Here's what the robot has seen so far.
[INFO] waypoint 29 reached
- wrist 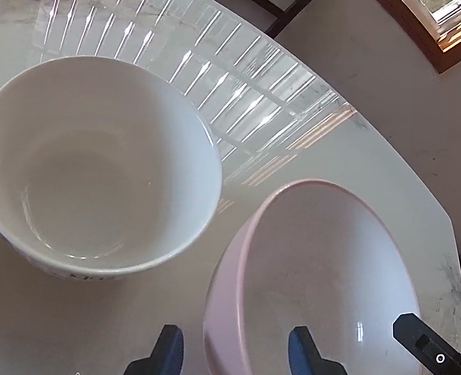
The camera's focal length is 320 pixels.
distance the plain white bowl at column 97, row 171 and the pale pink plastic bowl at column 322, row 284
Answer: ~6 inches
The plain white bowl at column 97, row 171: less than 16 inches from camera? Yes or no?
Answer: yes
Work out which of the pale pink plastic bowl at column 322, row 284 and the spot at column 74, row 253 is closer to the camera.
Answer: the spot at column 74, row 253
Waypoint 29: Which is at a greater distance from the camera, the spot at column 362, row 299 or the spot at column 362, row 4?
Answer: the spot at column 362, row 4
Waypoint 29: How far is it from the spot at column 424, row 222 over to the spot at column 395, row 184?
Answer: ~4 inches
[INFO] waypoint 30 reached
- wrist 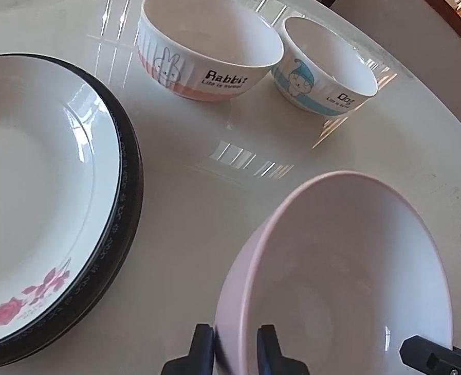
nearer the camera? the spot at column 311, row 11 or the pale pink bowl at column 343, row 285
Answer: the pale pink bowl at column 343, row 285
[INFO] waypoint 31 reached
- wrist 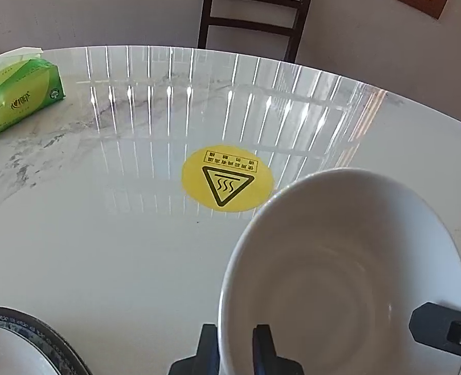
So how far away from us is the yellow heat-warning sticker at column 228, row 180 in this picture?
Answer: ~13 inches
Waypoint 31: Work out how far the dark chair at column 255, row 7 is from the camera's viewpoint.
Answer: ~38 inches
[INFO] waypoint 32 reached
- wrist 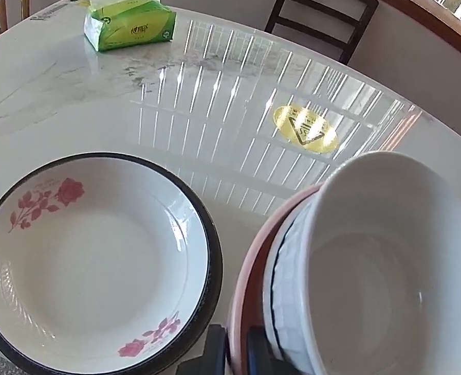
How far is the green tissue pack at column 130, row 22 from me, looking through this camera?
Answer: ~17 inches
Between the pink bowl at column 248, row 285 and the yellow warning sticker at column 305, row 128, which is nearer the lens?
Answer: the pink bowl
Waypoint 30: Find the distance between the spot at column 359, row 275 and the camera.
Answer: ~7 inches
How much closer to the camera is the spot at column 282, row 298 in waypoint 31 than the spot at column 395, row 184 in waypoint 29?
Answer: 12 inches
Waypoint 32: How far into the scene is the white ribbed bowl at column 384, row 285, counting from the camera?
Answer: ~6 inches
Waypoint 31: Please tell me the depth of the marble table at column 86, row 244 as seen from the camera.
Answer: ~10 inches
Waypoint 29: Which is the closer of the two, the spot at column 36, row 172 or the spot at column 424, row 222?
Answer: the spot at column 36, row 172
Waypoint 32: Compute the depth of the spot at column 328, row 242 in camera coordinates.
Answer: ~5 inches
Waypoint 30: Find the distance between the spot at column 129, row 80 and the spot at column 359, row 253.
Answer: ~8 inches
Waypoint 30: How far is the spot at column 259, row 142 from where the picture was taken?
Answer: ~10 inches
